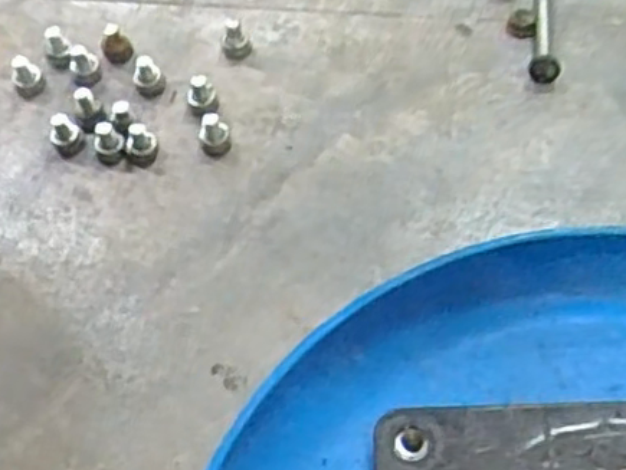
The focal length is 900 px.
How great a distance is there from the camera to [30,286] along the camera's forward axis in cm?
37.7

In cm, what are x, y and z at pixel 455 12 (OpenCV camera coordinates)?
(7.2, -11.2, 45.4)

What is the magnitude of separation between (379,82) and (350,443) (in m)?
0.184

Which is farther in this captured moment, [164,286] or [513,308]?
[164,286]

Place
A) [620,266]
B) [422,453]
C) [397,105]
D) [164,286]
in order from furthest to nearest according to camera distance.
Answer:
[397,105], [164,286], [620,266], [422,453]

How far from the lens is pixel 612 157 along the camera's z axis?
0.396 meters

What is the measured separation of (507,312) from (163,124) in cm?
18.9

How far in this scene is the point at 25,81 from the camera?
0.437 m

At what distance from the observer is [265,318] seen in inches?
14.26

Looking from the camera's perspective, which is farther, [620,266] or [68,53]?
[68,53]

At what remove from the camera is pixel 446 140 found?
0.407 metres

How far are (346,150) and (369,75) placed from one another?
0.151 ft

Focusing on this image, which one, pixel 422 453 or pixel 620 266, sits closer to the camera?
pixel 422 453

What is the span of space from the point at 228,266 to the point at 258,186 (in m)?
0.043

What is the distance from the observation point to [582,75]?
1.382ft

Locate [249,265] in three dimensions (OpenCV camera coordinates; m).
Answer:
(-0.027, 0.013, 0.376)

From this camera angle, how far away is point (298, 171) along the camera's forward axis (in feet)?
1.322

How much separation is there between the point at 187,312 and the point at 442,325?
105mm

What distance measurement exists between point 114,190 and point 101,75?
0.072 meters

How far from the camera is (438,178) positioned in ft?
1.294

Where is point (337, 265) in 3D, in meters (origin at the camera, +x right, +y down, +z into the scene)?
(0.010, 0.013, 0.374)

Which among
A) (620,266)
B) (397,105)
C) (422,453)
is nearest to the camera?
(422,453)

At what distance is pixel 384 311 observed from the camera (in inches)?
13.01
